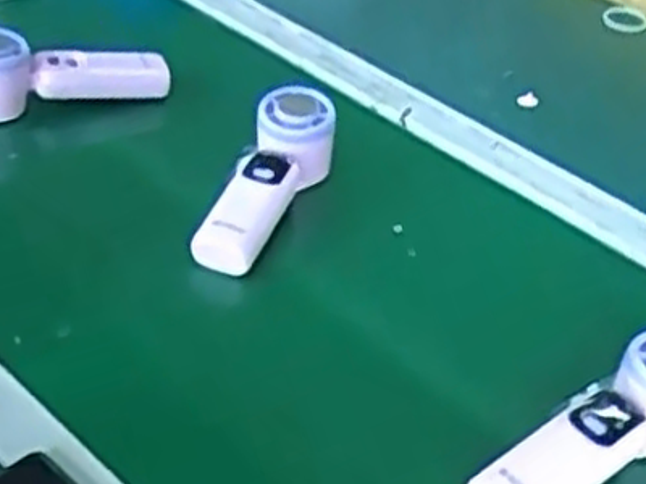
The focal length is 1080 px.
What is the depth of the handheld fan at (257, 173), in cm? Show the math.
Endpoints: (318, 90), (225, 276)
Actual size ≈ 14.5 cm
Apparent size = sqrt((318 - 225)^2 + (276 - 90)^2) = 208 px
Distance from the camera = focal length * actual size / apparent size = 1080 * 14.5 / 208 = 75.3 cm
